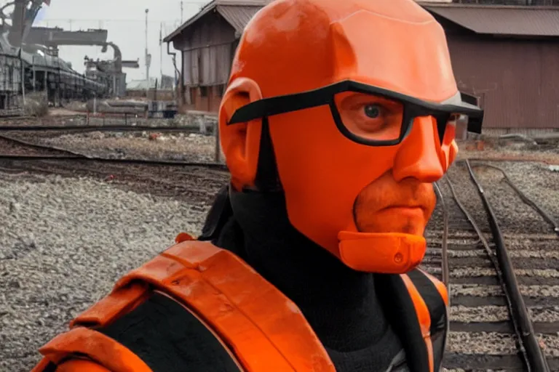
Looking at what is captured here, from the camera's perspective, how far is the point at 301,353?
1.42m

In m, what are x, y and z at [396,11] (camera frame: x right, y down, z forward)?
(0.24, -0.36, 1.45)

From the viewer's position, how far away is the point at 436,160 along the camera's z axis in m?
1.40

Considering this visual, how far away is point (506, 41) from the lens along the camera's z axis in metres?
21.6

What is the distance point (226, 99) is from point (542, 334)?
167 inches

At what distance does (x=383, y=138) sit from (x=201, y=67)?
82.7ft

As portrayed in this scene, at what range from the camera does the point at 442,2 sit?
22.5 metres

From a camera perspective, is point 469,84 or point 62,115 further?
point 62,115

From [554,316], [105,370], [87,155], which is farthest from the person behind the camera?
[87,155]

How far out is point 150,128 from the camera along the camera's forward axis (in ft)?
74.3

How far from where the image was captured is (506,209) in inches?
414

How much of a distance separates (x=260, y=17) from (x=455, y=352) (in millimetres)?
3572

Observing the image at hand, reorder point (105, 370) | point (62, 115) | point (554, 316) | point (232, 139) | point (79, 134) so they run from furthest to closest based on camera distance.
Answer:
point (62, 115)
point (79, 134)
point (554, 316)
point (232, 139)
point (105, 370)

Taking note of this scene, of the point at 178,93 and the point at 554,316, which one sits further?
the point at 178,93

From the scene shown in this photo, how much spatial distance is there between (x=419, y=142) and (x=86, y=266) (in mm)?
5029

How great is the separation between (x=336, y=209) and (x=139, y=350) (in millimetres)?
462

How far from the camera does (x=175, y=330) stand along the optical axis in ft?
4.48

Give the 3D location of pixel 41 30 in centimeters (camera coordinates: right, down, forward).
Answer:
(-1860, -1222, 5569)

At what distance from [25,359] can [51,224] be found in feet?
12.0

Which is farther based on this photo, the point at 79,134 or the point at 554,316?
the point at 79,134

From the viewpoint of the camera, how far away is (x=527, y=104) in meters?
21.8

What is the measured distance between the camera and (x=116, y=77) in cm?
5172

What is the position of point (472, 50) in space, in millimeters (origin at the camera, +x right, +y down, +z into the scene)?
(5831, -4096, 21469)
